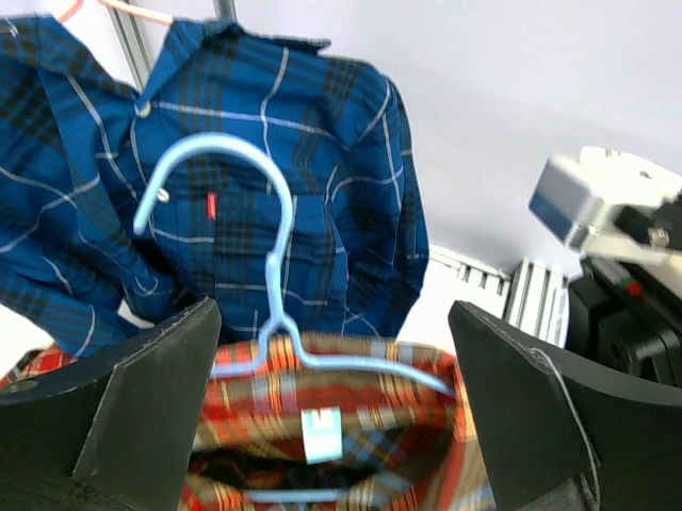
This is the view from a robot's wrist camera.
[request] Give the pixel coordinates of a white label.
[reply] [320, 434]
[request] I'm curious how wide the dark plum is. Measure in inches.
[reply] I can't find the dark plum in this picture.
